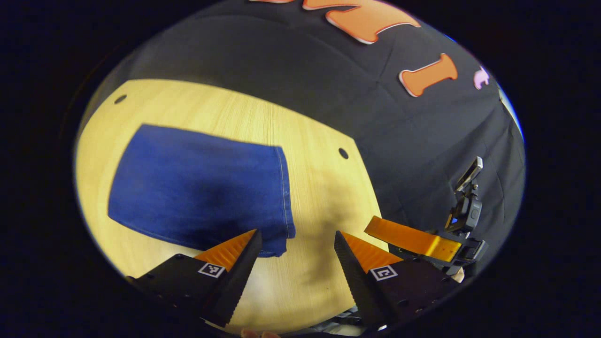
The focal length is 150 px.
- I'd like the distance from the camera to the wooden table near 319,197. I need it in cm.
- 36.7 centimetres
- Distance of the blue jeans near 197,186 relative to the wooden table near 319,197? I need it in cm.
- 27.6 centimetres
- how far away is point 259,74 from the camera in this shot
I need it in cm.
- 34.7 centimetres
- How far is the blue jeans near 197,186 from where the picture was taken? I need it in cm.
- 21.2 centimetres
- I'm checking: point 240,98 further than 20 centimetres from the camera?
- yes
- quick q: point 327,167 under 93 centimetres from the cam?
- yes
